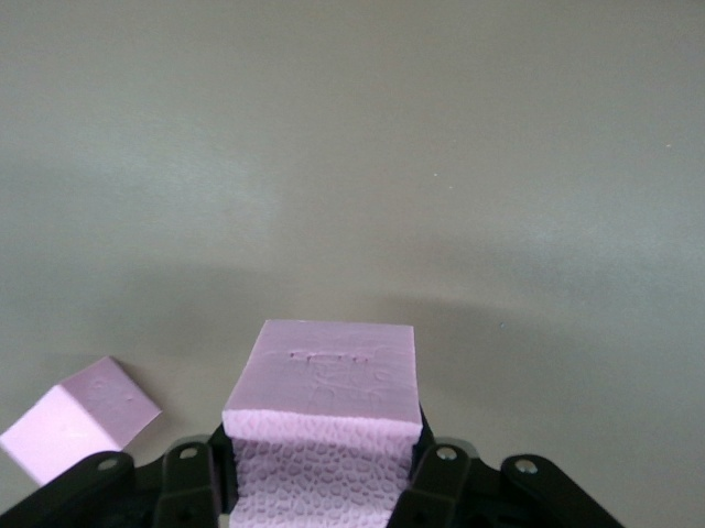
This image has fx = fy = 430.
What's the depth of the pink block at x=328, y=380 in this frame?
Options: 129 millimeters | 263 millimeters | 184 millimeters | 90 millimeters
129 millimeters

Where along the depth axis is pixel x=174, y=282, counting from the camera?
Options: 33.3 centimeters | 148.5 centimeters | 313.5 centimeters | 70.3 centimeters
33.3 centimeters

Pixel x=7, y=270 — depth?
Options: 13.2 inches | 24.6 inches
13.2 inches

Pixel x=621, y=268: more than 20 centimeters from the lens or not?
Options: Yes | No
Yes

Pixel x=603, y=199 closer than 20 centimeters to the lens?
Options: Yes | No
No

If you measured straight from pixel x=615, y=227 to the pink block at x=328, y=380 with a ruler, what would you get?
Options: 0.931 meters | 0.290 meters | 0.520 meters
0.290 meters

